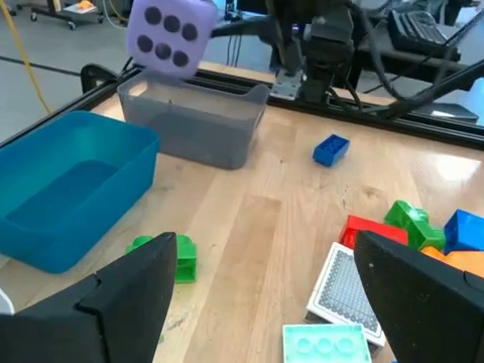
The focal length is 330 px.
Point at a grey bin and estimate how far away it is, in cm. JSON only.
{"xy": [196, 120], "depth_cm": 42.0}
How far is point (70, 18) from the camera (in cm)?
383.1
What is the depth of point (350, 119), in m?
0.621
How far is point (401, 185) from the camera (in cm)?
47.5
